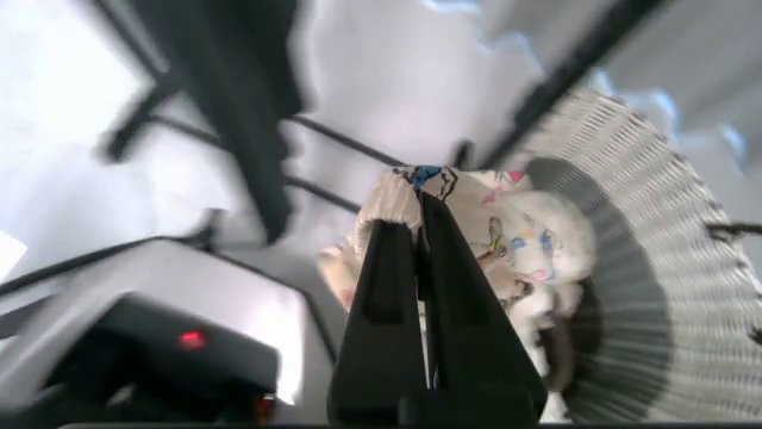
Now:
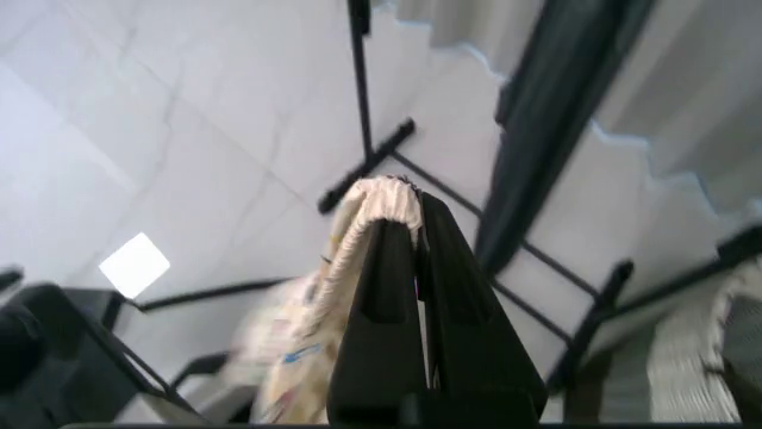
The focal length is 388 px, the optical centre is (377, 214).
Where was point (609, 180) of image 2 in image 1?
[439, 54]
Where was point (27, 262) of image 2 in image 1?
out of view
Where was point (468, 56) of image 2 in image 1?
out of view
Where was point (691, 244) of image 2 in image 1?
hidden
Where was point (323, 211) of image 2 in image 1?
[112, 160]
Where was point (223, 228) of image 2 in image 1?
out of view
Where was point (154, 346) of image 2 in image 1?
out of view
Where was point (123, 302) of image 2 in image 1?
out of view
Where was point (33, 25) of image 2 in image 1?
out of view
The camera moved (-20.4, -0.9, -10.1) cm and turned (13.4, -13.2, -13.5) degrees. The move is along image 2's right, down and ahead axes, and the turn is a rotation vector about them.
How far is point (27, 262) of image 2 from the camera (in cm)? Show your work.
Match in image 1: out of view, so can't triangulate
Depth: about 103.3 cm
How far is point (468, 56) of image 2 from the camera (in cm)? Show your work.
Match in image 1: out of view, so can't triangulate
Depth: about 133.6 cm
